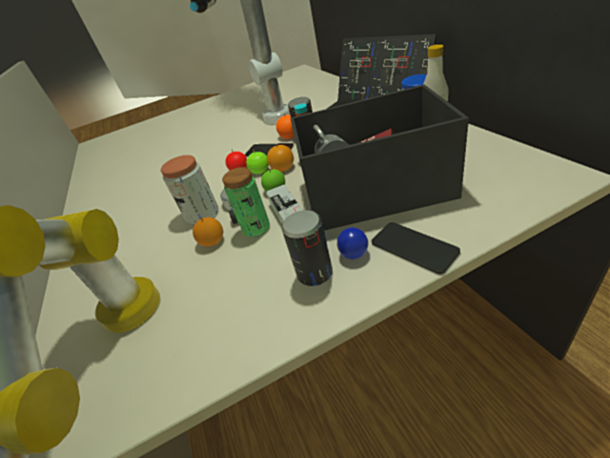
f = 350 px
For my depth test, please say which of the jar at <189, 188> and the can at <308, 247> is the farther object. Tell me briefly. -> That would be the jar.
From this vantage point, how far off is the phone at <416, 247>? Round it. Tell me briefly. -> About 61 cm from the camera.
For this image, determine the depth of point <194, 291>. Round it. Tell me briefly. -> Estimated at 65 cm.
Tell me how far into the scene point <340, 236> sits, measured from the camera. Round it. Tell me briefly. -> It's 61 cm away.
From the camera's point of view, which is nearer: point <189, 207> or point <501, 296>? Tell me briefly. -> Point <189, 207> is nearer the lens.
What is the Euclidean distance between point <194, 291> and the phone at <416, 247>? Round it. Tell me briefly. -> Estimated: 42 cm.
What distance separates point <180, 387> from the camera? Round it. Tell me briefly. -> I'd estimate 51 cm.
